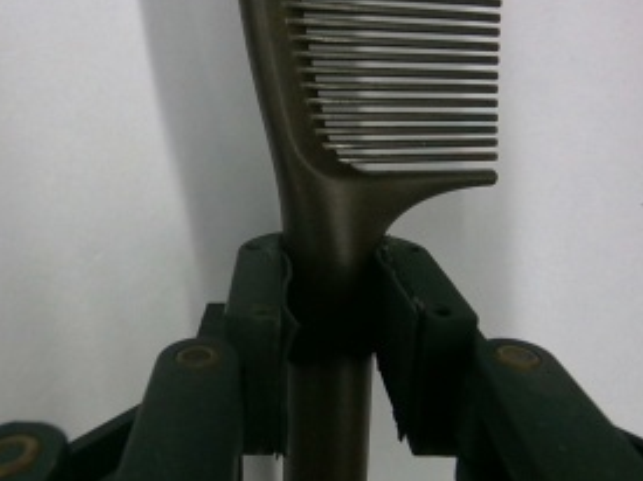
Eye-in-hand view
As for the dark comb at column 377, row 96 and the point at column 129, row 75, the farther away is the point at column 129, row 75.
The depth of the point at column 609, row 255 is 16.4 centimetres.
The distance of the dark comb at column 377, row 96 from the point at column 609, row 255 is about 11.2 centimetres.
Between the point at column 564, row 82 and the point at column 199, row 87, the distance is 10.1 centimetres.
